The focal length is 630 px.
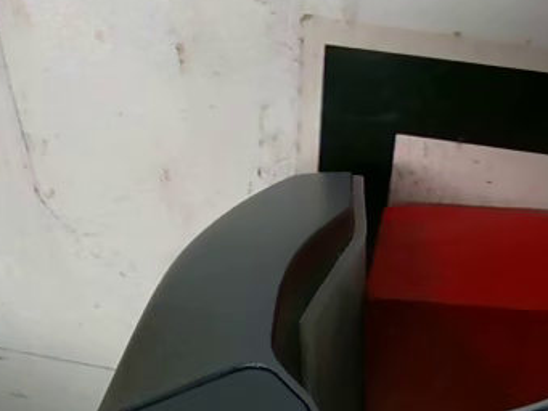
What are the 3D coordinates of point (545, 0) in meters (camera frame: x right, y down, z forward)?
(0.054, -0.041, 0.123)

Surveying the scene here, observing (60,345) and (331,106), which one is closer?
(331,106)

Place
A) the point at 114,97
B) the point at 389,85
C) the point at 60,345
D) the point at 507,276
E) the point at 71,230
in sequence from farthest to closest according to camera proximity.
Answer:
1. the point at 60,345
2. the point at 71,230
3. the point at 114,97
4. the point at 389,85
5. the point at 507,276

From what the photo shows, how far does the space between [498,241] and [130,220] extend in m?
0.099

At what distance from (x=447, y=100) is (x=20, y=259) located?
0.132 metres

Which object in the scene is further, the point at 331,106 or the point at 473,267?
the point at 331,106

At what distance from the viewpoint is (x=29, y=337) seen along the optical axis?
0.210 m

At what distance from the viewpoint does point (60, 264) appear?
190mm

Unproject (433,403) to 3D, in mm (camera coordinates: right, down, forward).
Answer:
(31, 39, 118)

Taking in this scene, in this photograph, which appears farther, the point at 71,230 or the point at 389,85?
the point at 71,230

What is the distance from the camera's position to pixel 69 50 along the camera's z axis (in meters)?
0.157

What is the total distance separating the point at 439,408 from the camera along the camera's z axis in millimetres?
118

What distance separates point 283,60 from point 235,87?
0.045 ft

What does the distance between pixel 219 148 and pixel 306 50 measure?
3.3 centimetres

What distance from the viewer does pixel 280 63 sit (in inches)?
5.69

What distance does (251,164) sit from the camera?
15.8 centimetres

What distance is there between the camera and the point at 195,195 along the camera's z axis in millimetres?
167

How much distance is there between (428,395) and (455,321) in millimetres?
17

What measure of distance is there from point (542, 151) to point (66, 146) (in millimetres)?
118

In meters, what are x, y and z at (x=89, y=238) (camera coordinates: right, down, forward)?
(-0.051, 0.010, 0.183)

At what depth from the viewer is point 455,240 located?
5.08 inches

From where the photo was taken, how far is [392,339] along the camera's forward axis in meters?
0.115

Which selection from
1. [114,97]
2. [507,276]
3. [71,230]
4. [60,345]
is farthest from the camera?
[60,345]
